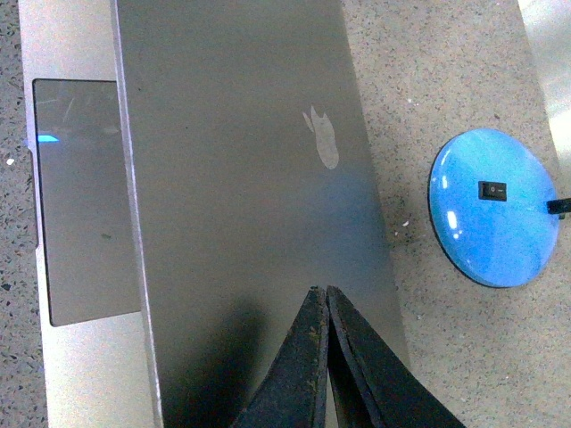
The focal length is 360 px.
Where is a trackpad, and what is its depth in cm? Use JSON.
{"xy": [87, 235], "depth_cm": 19.4}
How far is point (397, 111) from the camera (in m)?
0.295
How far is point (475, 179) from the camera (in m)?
0.283
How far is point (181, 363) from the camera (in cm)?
8.2
